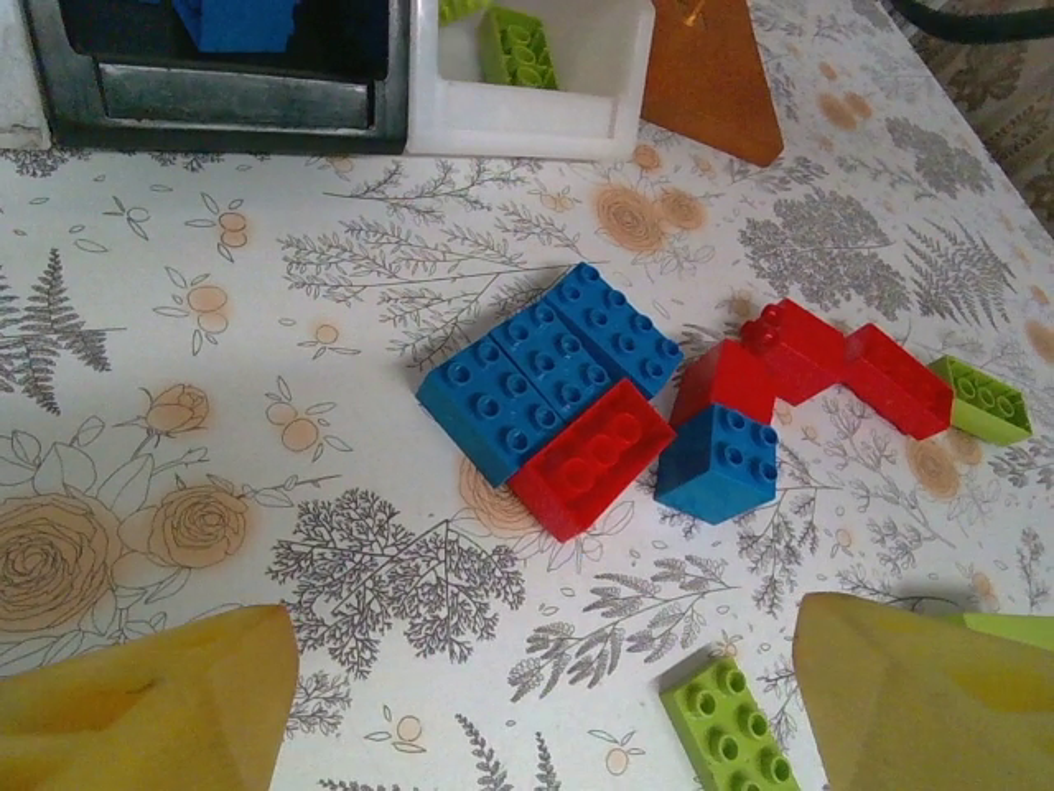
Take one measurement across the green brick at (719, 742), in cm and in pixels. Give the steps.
True size ≈ 3.3 cm
Endpoints: (688, 758), (765, 719)
Apparent size = √((765 − 688)² + (758 − 719)²) = 86 px
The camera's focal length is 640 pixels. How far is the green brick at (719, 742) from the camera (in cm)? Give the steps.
Depth = focal length × true size / apparent size = 640 × 3.3 / 86 = 24.6 cm
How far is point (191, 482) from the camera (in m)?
0.202
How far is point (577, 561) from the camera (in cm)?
24.5
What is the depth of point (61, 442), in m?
0.192
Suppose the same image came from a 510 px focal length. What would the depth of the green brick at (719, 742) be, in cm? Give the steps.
Depth = focal length × true size / apparent size = 510 × 3.3 / 86 = 19.6 cm
